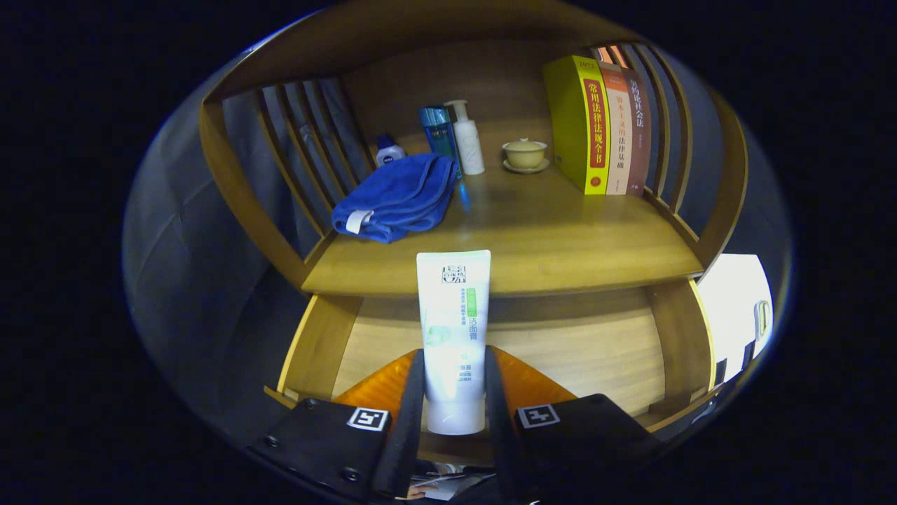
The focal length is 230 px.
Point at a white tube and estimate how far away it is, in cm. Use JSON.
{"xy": [453, 330], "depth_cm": 12.3}
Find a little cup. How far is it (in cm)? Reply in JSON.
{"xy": [524, 153], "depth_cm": 39.8}
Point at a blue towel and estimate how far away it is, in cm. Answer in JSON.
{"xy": [396, 196], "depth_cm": 33.2}
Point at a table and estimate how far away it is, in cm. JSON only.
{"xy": [546, 238], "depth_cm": 28.0}
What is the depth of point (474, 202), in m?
0.390
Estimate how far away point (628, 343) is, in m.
0.262
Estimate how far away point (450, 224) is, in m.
0.349
